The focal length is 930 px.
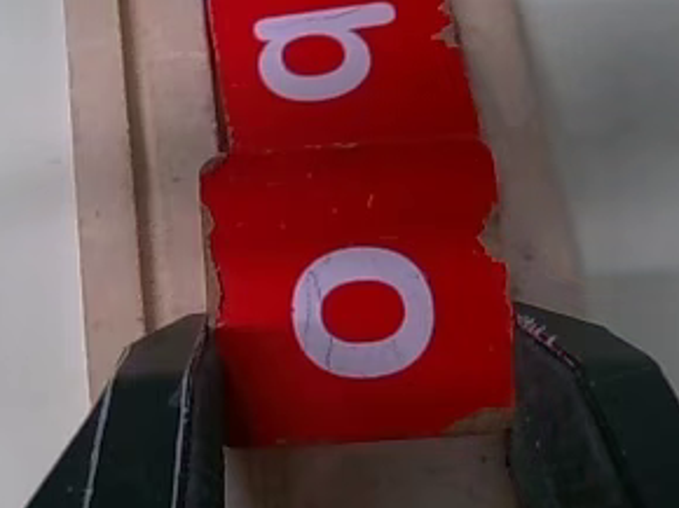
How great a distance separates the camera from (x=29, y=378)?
4.93 inches

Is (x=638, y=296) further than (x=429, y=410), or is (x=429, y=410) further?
(x=638, y=296)

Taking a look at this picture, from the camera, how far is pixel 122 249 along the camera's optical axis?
4.95 inches

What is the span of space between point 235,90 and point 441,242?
3.7cm

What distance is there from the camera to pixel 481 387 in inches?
3.71

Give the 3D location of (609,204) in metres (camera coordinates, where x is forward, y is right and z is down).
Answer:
(0.140, 0.040, -0.007)

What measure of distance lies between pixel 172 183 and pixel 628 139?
2.76 inches

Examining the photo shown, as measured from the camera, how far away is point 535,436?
0.088m

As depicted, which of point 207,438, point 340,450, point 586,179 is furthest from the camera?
point 586,179

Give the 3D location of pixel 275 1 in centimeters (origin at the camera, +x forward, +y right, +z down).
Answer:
(12.8, -0.9, -3.5)

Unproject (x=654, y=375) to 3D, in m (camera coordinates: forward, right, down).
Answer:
(0.077, 0.026, 0.010)

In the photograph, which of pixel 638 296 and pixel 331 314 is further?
pixel 638 296

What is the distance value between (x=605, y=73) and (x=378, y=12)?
0.138 ft

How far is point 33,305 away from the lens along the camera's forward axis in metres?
0.128

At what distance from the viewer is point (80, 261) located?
0.414 ft

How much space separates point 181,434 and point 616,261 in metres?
0.085

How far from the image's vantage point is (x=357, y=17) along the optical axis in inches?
4.98

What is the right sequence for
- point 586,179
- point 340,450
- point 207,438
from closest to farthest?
point 207,438, point 340,450, point 586,179

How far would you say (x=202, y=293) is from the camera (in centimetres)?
12.3

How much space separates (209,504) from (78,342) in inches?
2.31

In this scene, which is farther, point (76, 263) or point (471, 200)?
point (76, 263)

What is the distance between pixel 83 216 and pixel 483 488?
0.214ft

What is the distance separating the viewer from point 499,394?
9.4 centimetres
